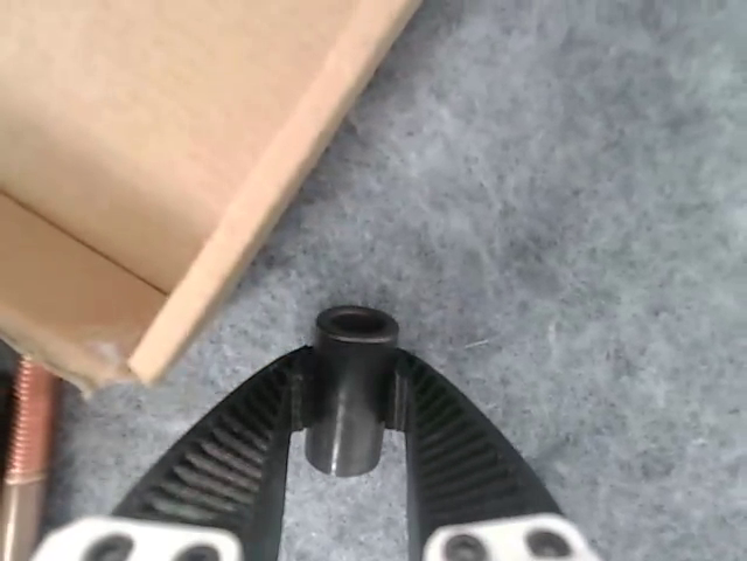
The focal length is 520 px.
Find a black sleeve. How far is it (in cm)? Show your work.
Location: (348, 403)
Edge pixels: (350, 476), (357, 307)
Span in the image = sqrt((357 - 350)**2 + (476 - 307)**2) = 169 px
True span ~ 3.7 cm
Depth = focal length * true span / span in the image = 520 * 3.7 / 169 = 11.4 cm
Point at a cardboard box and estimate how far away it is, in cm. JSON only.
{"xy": [267, 198], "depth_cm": 8.4}
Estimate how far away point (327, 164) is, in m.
0.125
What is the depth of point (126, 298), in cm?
11.1
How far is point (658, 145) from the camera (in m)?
0.128
